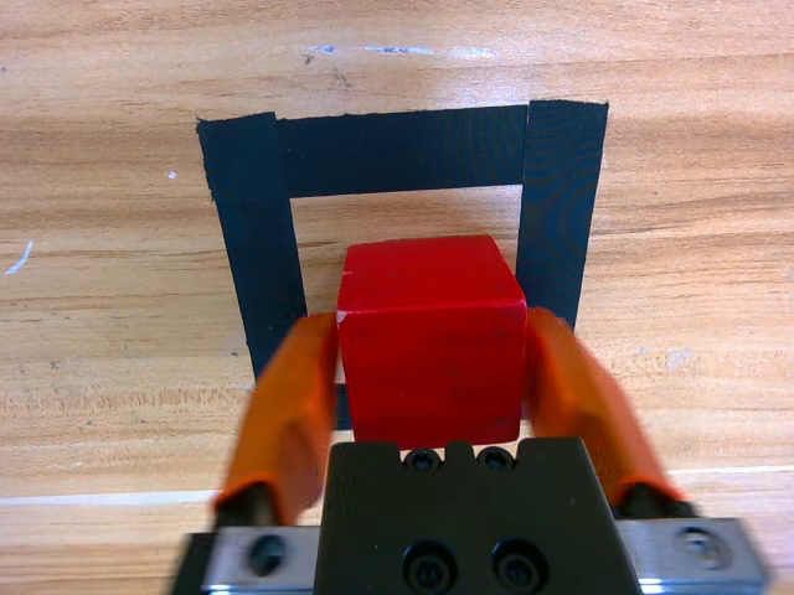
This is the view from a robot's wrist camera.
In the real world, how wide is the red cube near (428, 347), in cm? 4.1 cm.
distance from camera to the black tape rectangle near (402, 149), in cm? 12.5 cm.
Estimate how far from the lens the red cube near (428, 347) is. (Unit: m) 0.108 m.
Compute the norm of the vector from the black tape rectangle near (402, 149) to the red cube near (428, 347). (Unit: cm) 5.2 cm.
